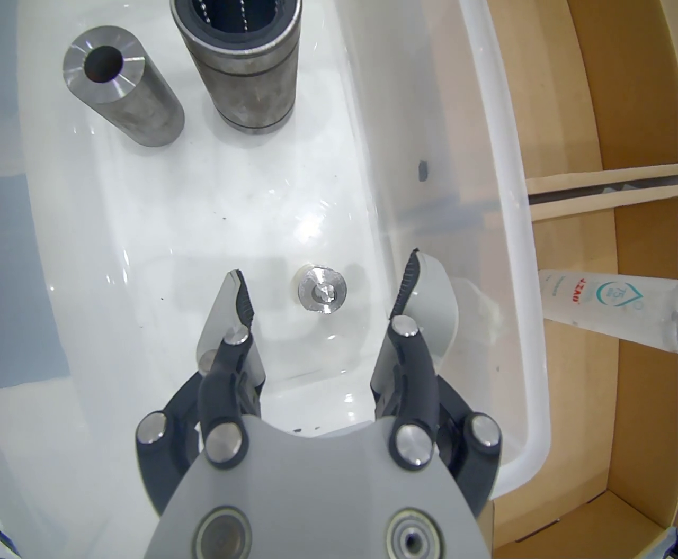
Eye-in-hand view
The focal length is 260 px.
the slimmer steel sleeve seen at column 124, row 90 or the spot at column 580, row 418 farther away ... the spot at column 580, row 418
closest to lens, the wide dark bearing seen at column 247, row 69 or the spot at column 476, row 41 ... the spot at column 476, row 41
distant one of the spot at column 97, row 451, the spot at column 253, row 23 ... the spot at column 97, row 451
